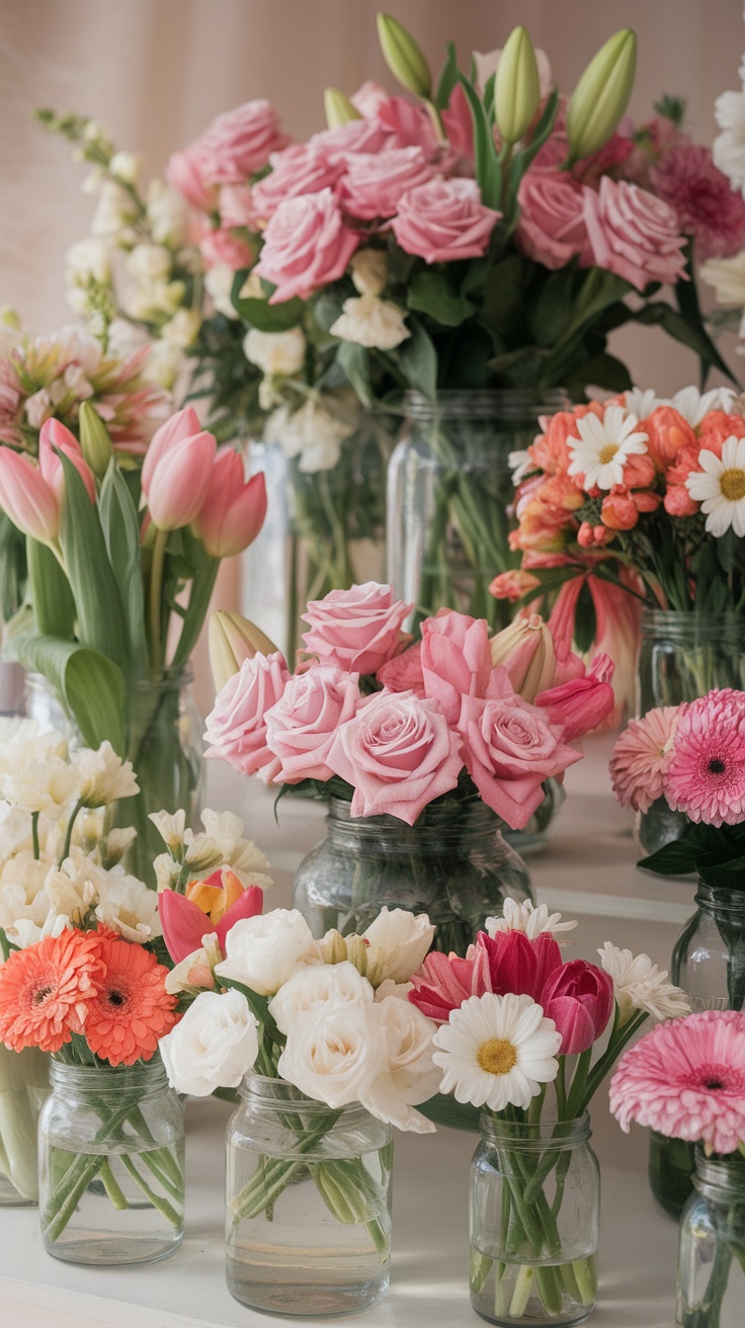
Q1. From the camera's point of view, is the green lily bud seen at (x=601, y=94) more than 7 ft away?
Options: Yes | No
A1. No

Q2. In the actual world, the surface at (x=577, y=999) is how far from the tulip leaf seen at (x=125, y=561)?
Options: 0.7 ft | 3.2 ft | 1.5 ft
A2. 1.5 ft

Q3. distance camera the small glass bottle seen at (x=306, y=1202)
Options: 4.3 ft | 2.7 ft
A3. 4.3 ft

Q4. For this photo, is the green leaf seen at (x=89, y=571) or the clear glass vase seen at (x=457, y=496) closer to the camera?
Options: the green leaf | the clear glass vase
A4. the green leaf

